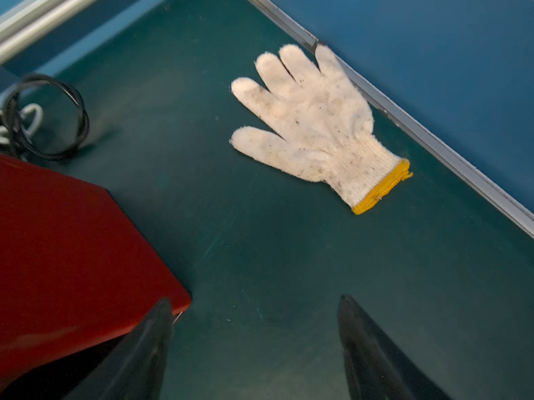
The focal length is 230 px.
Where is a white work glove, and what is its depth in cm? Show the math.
Pixel: (312, 121)
Opposite edges: (256, 61), (362, 213)
Size in the image = sqrt((362 - 256)^2 + (213 - 61)^2) = 185 px
True size ≈ 22.8 cm
Distance = focal length * true size / size in the image = 230 * 22.8 / 185 = 28.3 cm
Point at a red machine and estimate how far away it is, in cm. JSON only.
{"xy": [28, 246], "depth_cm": 14.0}
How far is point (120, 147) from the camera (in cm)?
30.7
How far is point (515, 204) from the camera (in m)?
0.201
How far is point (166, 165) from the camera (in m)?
0.284
